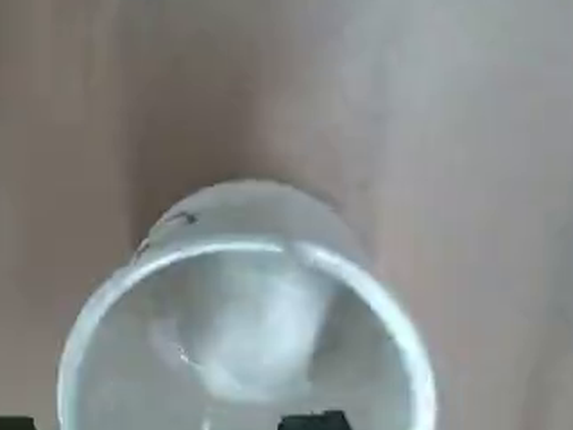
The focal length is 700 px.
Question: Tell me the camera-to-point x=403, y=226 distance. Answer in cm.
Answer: 25.2 cm.

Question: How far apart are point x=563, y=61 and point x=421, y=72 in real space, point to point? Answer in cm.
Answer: 4.6 cm.

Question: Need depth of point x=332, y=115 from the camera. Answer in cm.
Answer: 24.2 cm.

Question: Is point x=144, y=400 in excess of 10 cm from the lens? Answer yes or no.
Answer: Yes.

